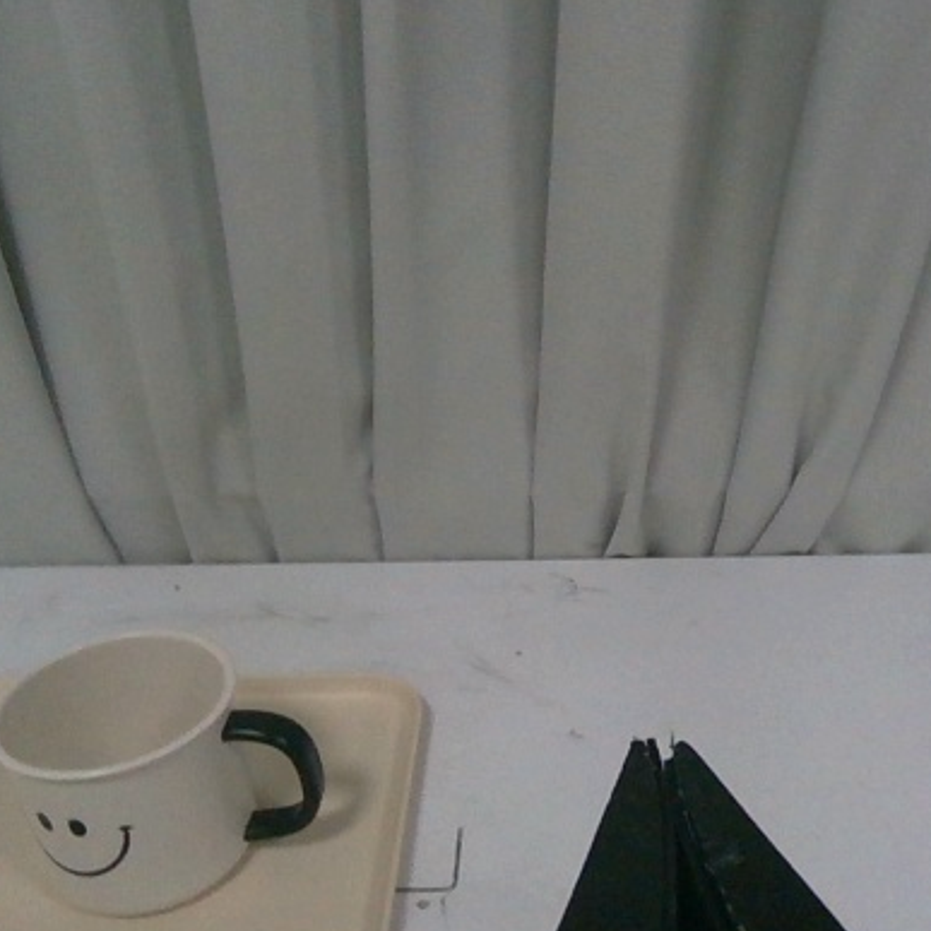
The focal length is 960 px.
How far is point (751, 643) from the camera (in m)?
0.572
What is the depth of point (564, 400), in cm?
56.8
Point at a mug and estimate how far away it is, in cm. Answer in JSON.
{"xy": [114, 737], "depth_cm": 42.0}
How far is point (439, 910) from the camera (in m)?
0.406
